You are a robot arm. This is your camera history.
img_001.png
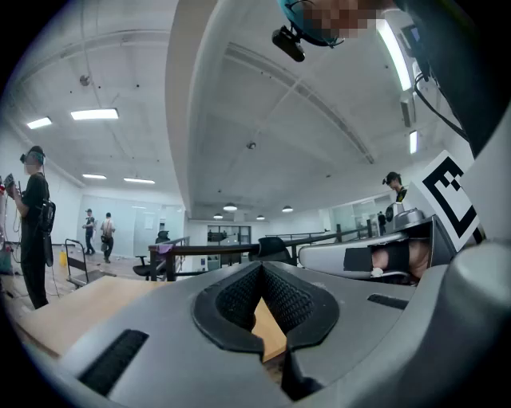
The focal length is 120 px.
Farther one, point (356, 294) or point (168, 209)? Point (168, 209).
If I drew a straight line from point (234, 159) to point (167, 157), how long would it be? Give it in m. ~2.32 meters.
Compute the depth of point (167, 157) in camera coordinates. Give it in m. ~3.30 meters.
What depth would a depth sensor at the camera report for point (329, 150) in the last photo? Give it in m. ~3.07 meters.
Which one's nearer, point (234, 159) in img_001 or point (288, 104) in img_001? Point (288, 104) in img_001.
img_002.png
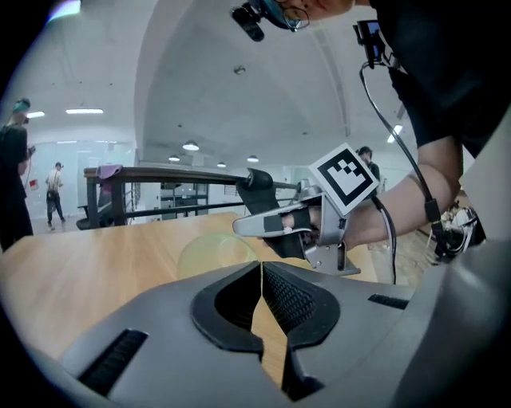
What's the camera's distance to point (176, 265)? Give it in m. ~0.23 meters.
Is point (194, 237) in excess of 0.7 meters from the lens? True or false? False.
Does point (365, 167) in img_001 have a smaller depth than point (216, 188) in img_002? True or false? True.
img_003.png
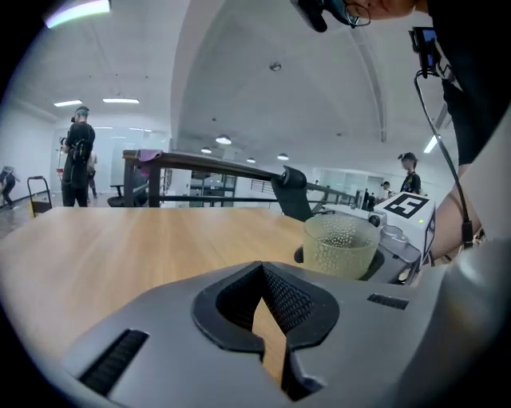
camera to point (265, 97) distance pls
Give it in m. ~2.58 meters.
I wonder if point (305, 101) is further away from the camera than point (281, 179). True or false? True.
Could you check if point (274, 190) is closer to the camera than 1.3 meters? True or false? True.
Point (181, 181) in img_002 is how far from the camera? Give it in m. ~0.66 meters.
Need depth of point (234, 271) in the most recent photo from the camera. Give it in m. ~0.08 meters.
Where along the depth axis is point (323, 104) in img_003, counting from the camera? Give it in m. ~2.41 meters.
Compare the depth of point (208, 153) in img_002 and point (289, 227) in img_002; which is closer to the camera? Point (289, 227) in img_002.
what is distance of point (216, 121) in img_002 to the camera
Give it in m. ~3.35 meters.
